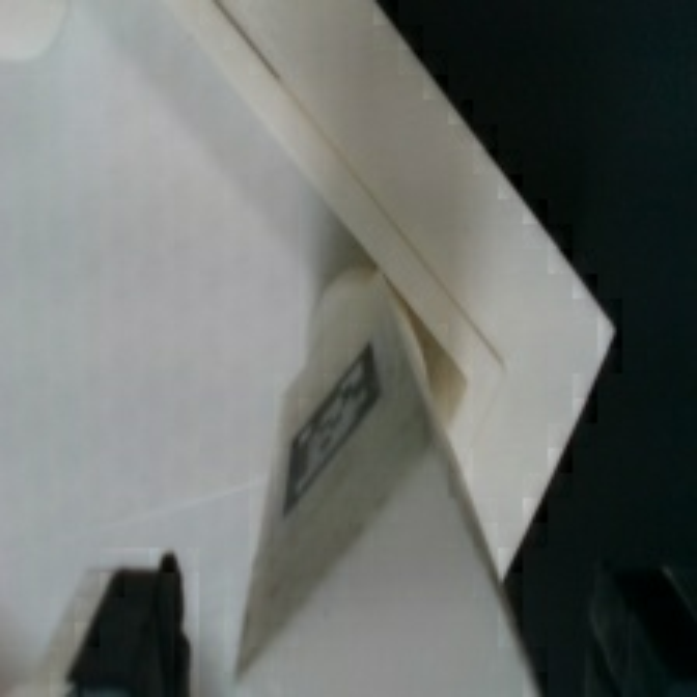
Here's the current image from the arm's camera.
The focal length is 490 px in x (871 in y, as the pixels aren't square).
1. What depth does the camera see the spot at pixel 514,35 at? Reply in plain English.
Along the camera's viewing axis, the spot at pixel 514,35 is 0.140 metres out.
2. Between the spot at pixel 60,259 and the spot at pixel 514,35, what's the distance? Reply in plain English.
A string stretched from the spot at pixel 60,259 to the spot at pixel 514,35 would measure 0.134 metres.
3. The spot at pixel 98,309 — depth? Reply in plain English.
The depth of the spot at pixel 98,309 is 0.144 metres.
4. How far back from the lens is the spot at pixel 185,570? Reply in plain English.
Looking through the camera, the spot at pixel 185,570 is about 0.157 metres away.
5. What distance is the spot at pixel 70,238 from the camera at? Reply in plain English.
In camera coordinates, the spot at pixel 70,238 has a depth of 0.140 metres.
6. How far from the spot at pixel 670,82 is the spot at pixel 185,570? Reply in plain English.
The 3D distance between the spot at pixel 185,570 and the spot at pixel 670,82 comes to 0.169 metres.
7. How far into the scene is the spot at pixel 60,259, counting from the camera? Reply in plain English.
Measured from the camera, the spot at pixel 60,259 is 0.141 metres away.
